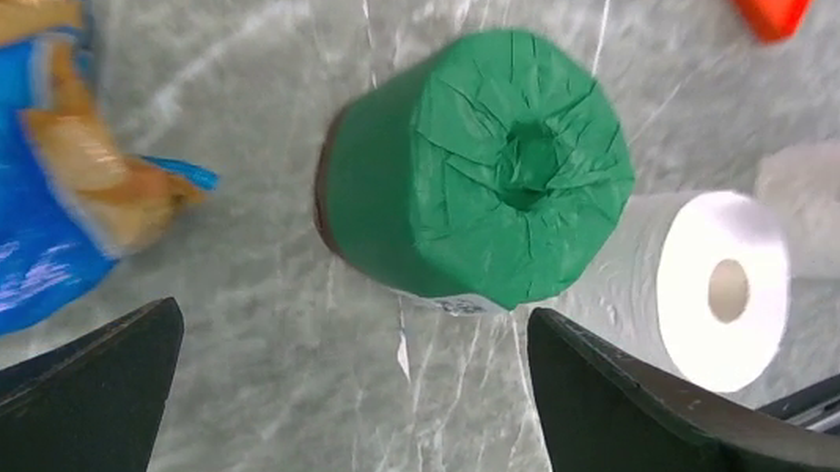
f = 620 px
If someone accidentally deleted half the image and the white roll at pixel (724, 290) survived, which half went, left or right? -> Left
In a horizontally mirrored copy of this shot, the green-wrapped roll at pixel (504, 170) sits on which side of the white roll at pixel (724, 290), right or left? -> Right
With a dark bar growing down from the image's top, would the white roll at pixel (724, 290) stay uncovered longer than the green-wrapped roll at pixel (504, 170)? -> Yes
